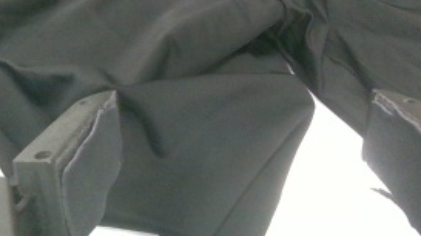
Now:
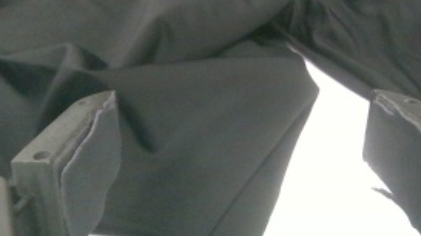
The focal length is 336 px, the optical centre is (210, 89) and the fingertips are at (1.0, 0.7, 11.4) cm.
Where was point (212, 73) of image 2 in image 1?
[215, 86]
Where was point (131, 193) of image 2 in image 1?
[144, 192]
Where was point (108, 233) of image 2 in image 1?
[125, 227]
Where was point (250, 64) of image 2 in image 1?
[250, 79]
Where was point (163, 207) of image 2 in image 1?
[174, 207]
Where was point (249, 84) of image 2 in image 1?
[248, 97]
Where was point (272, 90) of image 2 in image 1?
[269, 103]
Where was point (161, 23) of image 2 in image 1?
[169, 41]
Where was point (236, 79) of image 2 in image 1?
[237, 92]
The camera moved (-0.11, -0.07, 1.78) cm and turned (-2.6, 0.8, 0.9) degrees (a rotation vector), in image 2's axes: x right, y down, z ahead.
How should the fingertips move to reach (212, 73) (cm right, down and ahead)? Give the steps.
In image 1: (215, 86)
Lens distortion: small
Without the rotation = (215, 86) rotated by (2.6, -0.8, -0.9) degrees = (210, 71)
Shift in x = 210 - 212 = -2 px, too small to triangulate
Estimated depth ~ 18.6 cm
Right of the camera = (x - centre x) * depth / focal length = (212 - 210) * 18.6 / 336 = 0.1 cm
Down from the camera = (y - centre y) * depth / focal length = (73 - 89) * 18.6 / 336 = -0.9 cm
From the fingertips = (right, down, depth) - fingertips = (0.1, -0.9, 18.6) - (1.0, 0.7, 11.4) = (-0.9, -1.6, 7.2) cm
Between the fingers? no
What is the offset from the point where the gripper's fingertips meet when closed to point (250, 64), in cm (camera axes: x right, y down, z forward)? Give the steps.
In image 1: (250, 79)
Lens distortion: small
Without the rotation = (250, 79) rotated by (2.6, -0.8, -0.9) degrees = (245, 63)
Shift in x = 245 - 250 = -5 px, too small to triangulate
Estimated depth ~ 19.5 cm
Right of the camera = (x - centre x) * depth / focal length = (250 - 210) * 19.5 / 336 = 2.3 cm
Down from the camera = (y - centre y) * depth / focal length = (64 - 89) * 19.5 / 336 = -1.5 cm
From the fingertips = (right, down, depth) - fingertips = (2.3, -1.5, 19.5) - (1.0, 0.7, 11.4) = (1.3, -2.2, 8.1) cm
Between the fingers? no
